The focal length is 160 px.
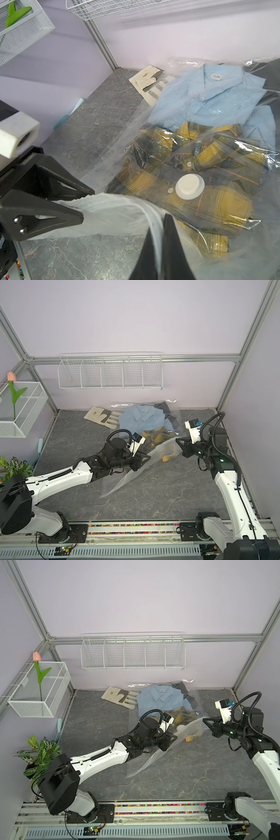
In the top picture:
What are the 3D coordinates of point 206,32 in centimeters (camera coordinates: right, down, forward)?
(21.0, -31.3, 46.4)

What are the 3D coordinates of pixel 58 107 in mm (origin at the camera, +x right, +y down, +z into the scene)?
(-400, -152, 835)

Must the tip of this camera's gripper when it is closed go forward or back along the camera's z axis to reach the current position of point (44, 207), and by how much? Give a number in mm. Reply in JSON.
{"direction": "forward", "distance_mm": 81}

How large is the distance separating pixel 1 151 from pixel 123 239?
0.29 meters

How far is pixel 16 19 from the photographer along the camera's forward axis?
56.0cm

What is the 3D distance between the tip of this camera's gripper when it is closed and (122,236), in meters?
0.31

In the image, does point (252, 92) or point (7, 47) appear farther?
point (7, 47)

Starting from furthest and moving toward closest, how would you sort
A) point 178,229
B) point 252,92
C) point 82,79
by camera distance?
point 82,79 > point 252,92 > point 178,229

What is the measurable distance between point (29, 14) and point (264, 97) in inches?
30.25

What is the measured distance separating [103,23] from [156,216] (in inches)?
34.97

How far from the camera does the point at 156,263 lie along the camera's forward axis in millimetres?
63

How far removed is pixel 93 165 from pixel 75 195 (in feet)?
1.06

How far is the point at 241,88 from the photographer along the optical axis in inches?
13.89

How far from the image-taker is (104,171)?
490mm

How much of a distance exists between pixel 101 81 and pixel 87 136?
0.42m

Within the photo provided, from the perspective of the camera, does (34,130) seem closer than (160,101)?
Yes

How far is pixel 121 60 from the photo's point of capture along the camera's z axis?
34.27 inches

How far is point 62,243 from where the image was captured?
1.370ft

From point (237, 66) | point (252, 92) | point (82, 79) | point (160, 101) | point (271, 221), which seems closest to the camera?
point (271, 221)

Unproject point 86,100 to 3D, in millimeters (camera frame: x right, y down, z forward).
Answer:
(-262, -184, 816)

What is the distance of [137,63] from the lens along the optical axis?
796 mm

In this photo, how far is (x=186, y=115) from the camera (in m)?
0.42

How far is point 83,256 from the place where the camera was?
1.228ft

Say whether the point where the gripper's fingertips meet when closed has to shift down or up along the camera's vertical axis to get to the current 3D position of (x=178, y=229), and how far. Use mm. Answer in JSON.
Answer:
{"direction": "down", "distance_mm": 27}

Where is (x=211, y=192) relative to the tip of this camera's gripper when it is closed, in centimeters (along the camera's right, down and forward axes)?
(11.8, 4.2, 18.8)

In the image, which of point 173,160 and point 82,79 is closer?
point 173,160

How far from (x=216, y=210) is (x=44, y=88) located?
838 millimetres
